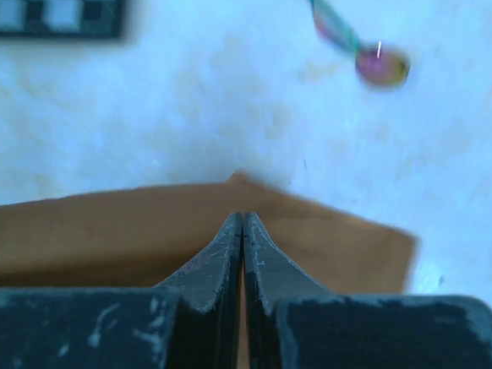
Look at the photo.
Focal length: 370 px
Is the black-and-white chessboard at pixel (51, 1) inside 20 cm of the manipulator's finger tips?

No.

